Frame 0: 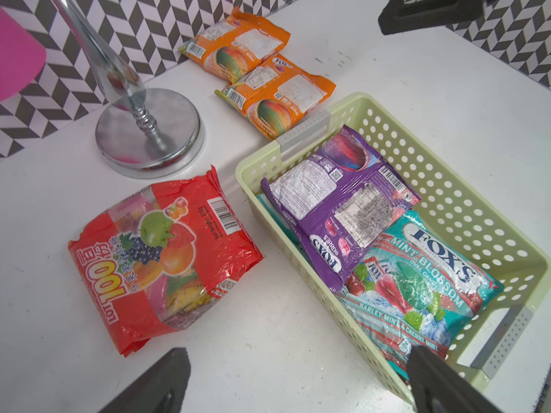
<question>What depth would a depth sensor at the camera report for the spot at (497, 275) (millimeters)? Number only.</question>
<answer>275</answer>
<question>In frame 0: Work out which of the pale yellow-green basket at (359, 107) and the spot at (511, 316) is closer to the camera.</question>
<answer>spot at (511, 316)</answer>
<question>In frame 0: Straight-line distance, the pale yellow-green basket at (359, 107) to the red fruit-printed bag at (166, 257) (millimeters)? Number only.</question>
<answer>304</answer>
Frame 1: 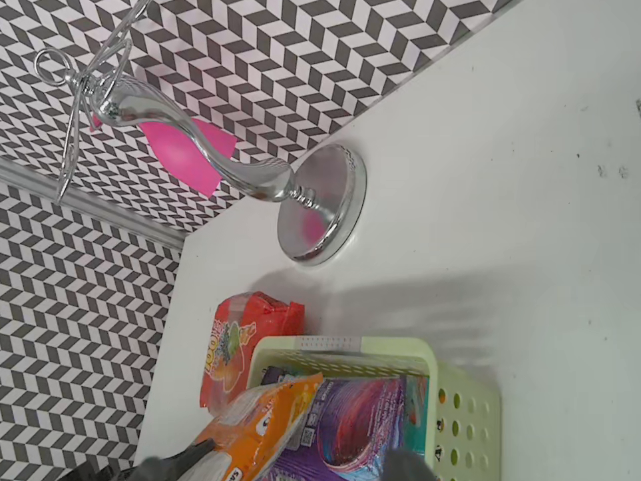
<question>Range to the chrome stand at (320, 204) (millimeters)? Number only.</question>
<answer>523</answer>
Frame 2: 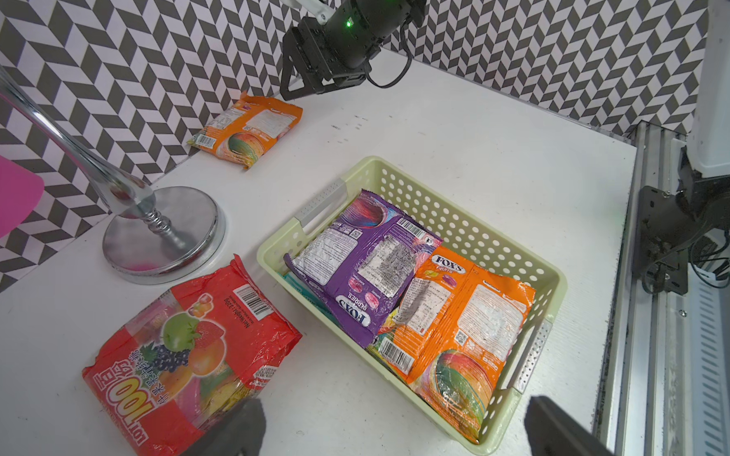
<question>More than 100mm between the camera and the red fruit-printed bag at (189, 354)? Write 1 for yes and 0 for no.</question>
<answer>1</answer>
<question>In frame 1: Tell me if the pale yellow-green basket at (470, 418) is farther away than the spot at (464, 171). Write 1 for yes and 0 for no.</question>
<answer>0</answer>
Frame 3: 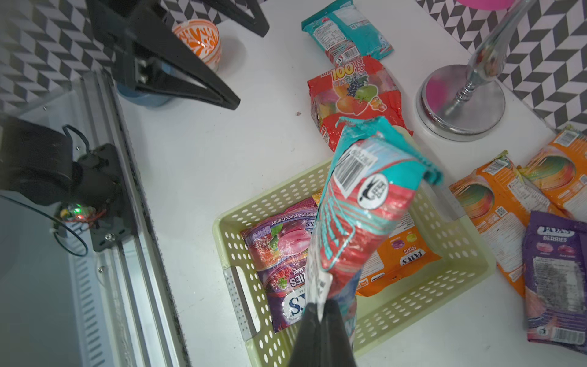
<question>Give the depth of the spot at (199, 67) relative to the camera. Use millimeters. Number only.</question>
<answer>155</answer>
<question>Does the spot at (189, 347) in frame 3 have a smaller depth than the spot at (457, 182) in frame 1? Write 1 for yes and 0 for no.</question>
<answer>1</answer>
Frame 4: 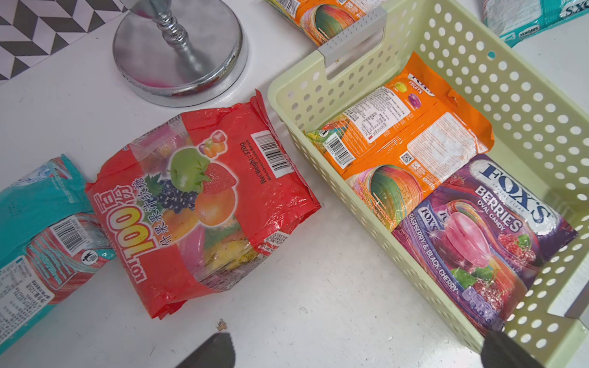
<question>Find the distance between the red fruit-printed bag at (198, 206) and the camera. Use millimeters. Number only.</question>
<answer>245</answer>
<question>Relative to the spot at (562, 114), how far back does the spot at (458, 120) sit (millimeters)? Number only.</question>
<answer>60</answer>
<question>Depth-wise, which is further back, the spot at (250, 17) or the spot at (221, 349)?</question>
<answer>spot at (250, 17)</answer>
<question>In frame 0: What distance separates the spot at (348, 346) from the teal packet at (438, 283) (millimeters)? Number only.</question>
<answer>120</answer>
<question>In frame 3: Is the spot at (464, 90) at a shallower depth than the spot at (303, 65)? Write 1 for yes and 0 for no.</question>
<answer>1</answer>
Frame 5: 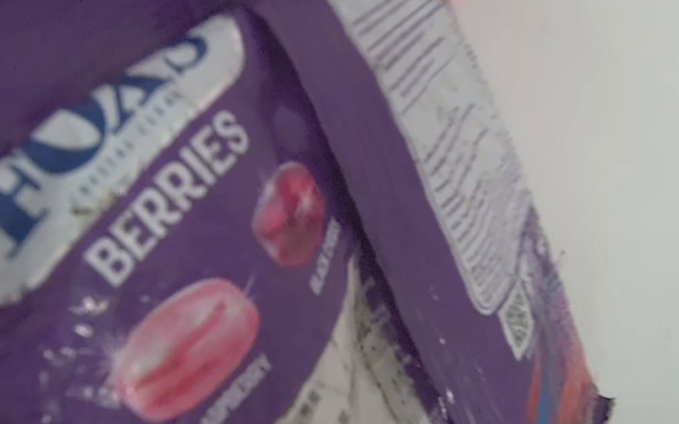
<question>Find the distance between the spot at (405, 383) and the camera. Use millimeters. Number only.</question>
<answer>111</answer>
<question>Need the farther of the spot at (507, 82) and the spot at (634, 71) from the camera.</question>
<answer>spot at (634, 71)</answer>
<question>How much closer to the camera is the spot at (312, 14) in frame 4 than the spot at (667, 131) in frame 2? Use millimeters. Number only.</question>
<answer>234</answer>
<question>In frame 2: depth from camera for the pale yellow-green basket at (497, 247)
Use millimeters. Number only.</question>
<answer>347</answer>
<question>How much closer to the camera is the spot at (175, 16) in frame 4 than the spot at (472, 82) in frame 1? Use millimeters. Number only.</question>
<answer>85</answer>
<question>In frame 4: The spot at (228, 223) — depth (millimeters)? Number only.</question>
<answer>237</answer>
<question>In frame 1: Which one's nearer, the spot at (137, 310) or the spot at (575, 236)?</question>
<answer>spot at (575, 236)</answer>
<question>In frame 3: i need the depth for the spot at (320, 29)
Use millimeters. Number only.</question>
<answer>451</answer>
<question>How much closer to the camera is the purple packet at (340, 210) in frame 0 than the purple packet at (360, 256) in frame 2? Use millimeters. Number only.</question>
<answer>68</answer>
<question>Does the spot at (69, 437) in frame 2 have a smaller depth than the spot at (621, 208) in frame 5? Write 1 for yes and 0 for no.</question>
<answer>0</answer>
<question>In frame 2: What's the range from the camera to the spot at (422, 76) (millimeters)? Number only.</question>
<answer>663</answer>
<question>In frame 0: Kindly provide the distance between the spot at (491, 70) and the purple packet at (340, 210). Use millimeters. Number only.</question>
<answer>510</answer>
